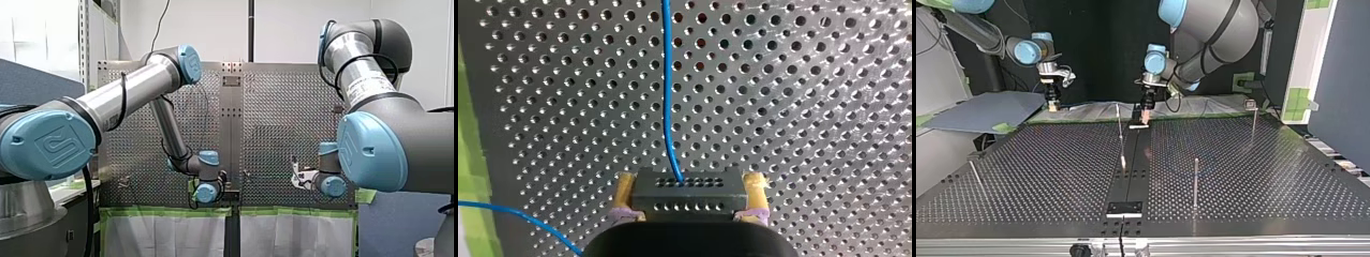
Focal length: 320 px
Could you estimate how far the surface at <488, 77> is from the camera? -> about 12.0 inches
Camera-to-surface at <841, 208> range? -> about 13.4 inches
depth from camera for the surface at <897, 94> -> about 11.2 inches
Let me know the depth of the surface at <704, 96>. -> about 11.7 inches
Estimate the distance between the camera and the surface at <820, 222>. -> about 13.8 inches
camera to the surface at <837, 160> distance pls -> about 12.4 inches
